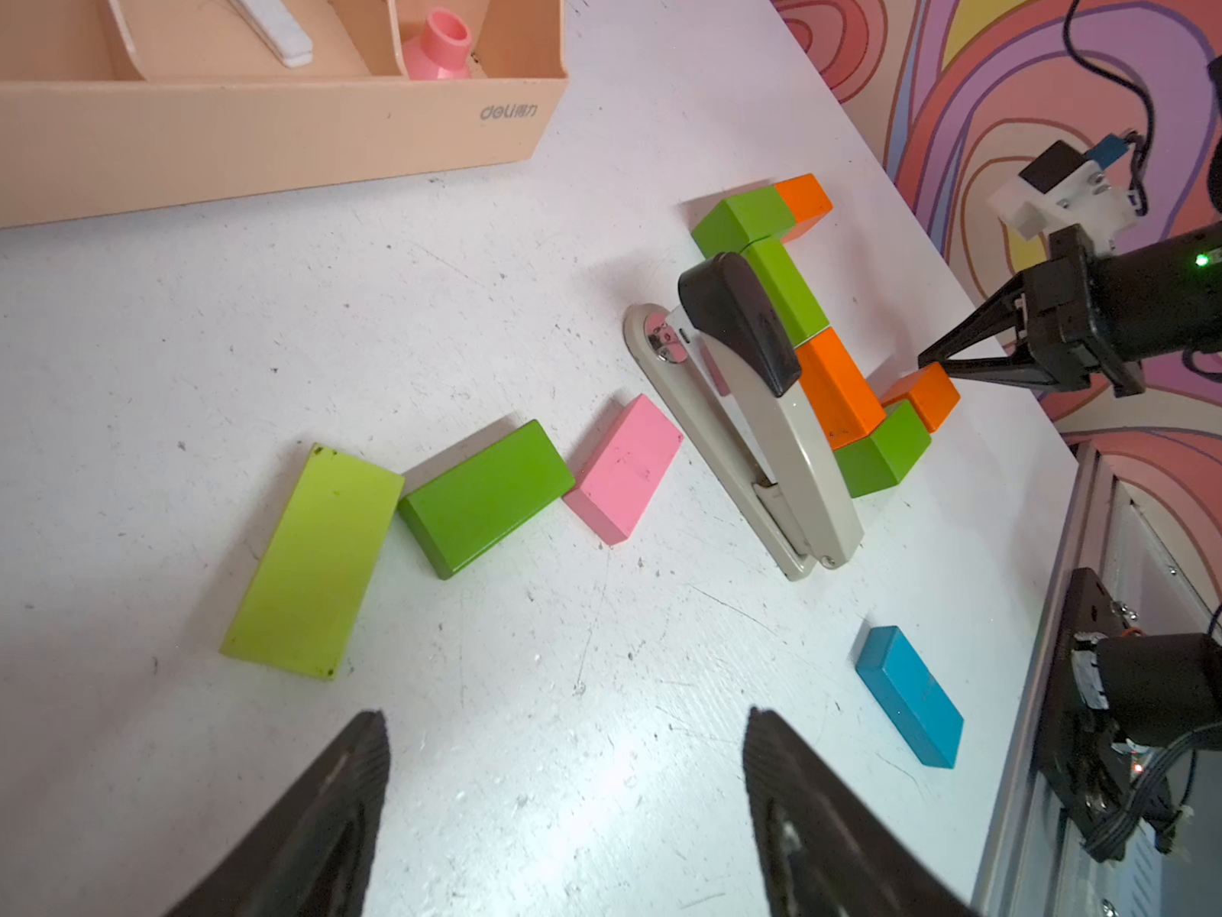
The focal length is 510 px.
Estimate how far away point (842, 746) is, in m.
0.234
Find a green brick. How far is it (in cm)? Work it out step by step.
Position in the image: (486, 496)
Opposite edges: (418, 543), (556, 452)
Size in pixels = √((556 − 418)² + (543 − 452)²) = 165 px
Physical size ≈ 5.9 cm
Depth = focal length × physical size / size in pixels = 510 × 5.9 / 165 = 18.2 cm
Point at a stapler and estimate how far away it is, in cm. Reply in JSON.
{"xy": [754, 411], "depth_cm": 22.8}
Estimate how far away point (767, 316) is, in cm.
22.1
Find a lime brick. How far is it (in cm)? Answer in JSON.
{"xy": [314, 559], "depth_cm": 14.7}
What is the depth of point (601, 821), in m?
0.173
